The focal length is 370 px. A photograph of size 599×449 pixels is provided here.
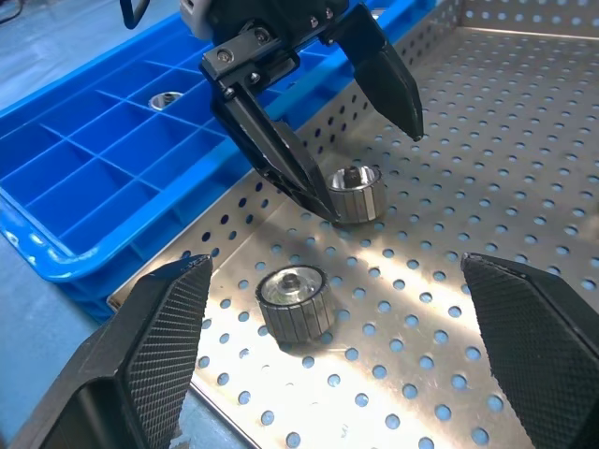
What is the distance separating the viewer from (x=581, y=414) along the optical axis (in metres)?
0.060

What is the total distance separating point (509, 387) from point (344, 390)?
105 millimetres

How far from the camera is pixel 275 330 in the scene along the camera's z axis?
18.1 centimetres

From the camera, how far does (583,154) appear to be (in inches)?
9.61

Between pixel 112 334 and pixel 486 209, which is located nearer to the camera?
pixel 112 334

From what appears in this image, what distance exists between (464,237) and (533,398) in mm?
162

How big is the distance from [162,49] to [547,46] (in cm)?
38.4

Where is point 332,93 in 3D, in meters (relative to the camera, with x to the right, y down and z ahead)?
(0.029, -0.095, 0.270)

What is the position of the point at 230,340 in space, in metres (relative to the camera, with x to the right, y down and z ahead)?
(-0.034, 0.064, 0.202)

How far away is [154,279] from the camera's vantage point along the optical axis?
0.255 ft

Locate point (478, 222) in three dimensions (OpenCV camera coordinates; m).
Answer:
(0.114, -0.001, 0.224)

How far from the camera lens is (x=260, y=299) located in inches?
7.14

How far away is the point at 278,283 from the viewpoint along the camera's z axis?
0.190 metres

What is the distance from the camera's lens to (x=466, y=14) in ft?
1.261

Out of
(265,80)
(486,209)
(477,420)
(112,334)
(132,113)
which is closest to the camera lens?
(112,334)

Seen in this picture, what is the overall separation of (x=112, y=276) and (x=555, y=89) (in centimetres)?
35.4

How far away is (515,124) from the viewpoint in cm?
27.7

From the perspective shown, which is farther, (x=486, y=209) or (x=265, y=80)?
(x=486, y=209)

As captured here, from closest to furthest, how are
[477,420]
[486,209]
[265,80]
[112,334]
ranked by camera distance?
1. [112,334]
2. [477,420]
3. [265,80]
4. [486,209]

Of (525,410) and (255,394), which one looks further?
(255,394)

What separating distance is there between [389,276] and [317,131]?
11.9 centimetres

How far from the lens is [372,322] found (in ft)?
0.635

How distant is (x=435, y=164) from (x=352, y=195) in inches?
3.37
